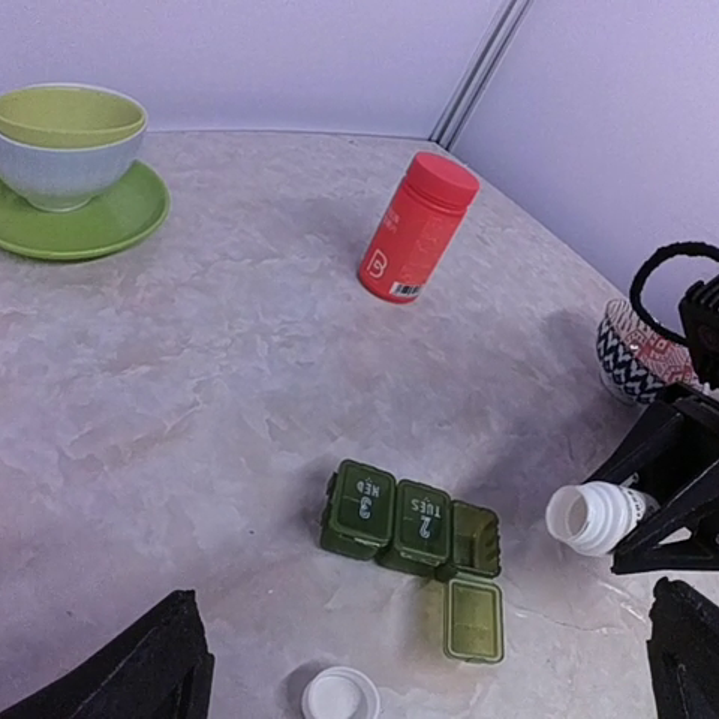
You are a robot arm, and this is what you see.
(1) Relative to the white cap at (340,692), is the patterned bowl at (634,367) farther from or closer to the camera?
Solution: farther
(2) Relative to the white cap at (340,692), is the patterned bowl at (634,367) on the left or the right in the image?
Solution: right
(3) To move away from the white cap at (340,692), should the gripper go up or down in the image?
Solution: up
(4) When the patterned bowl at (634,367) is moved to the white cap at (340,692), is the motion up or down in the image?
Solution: down
